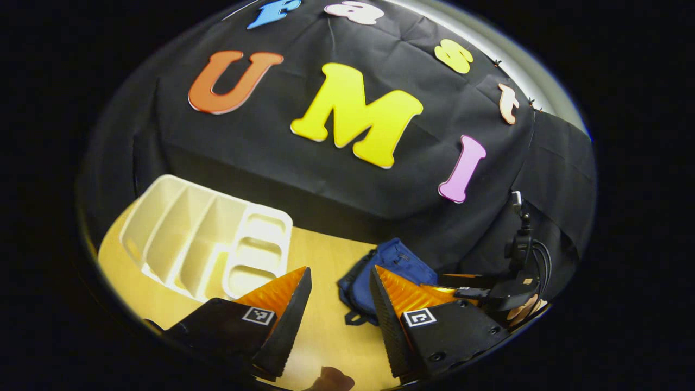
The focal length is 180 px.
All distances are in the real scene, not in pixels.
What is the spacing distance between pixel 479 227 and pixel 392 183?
512mm

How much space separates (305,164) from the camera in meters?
0.44

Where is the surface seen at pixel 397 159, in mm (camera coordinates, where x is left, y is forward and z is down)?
(-146, 471, -126)

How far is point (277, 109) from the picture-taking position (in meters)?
0.36

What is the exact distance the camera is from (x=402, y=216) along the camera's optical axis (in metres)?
0.57

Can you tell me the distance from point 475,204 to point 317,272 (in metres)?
0.68

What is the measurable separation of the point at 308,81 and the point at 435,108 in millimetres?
376

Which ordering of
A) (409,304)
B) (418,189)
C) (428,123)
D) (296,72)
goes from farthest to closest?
(418,189) → (428,123) → (296,72) → (409,304)

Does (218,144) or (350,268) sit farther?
(350,268)

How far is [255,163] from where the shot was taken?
0.41 m

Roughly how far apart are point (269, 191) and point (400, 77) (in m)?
0.54

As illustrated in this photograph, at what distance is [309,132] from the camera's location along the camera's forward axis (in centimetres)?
40.1

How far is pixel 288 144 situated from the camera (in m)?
0.41

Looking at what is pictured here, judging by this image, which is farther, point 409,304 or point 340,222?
point 340,222

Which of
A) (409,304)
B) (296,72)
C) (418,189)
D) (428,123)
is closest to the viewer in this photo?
(409,304)

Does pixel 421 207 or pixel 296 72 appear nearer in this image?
pixel 296 72

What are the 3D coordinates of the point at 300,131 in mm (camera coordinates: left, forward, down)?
(117, 395, -190)

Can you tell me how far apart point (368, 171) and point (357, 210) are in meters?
0.15

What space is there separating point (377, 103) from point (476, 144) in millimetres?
389

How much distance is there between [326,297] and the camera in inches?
14.02

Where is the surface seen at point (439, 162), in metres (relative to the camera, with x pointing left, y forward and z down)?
(-0.297, 0.482, -0.129)

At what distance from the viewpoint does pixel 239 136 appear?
0.36 m

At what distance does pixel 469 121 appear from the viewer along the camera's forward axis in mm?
415
